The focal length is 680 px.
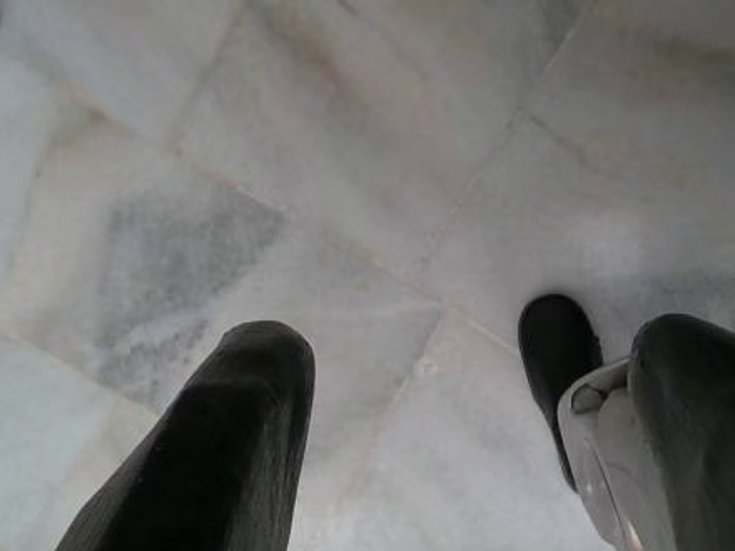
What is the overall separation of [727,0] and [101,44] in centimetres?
60.3

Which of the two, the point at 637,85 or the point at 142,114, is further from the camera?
the point at 142,114

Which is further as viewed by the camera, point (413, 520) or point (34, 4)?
point (34, 4)

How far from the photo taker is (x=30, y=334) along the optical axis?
747mm

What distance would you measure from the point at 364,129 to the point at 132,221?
25.6cm

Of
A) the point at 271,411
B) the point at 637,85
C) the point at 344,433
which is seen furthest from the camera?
the point at 344,433

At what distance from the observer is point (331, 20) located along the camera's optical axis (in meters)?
0.671

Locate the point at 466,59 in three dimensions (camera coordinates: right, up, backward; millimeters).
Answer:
(94, 203, -644)

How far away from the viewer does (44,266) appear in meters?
0.739

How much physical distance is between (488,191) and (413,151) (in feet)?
0.266

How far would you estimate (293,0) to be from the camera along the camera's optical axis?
0.678 m

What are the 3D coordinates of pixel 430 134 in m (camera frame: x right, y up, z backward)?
(0.060, 0.133, -0.650)

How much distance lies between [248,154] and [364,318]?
197mm

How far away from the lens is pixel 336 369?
675 millimetres

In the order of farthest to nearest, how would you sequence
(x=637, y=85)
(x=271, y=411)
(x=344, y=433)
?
1. (x=344, y=433)
2. (x=637, y=85)
3. (x=271, y=411)

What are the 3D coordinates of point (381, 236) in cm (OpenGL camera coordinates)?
(1.4, 3.7, -66.1)

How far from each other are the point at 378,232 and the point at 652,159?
264 mm

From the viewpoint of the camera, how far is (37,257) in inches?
29.15

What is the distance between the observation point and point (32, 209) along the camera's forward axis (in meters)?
0.739

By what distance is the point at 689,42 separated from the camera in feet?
1.975

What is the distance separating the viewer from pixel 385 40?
25.99 inches

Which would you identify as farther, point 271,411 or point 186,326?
point 186,326
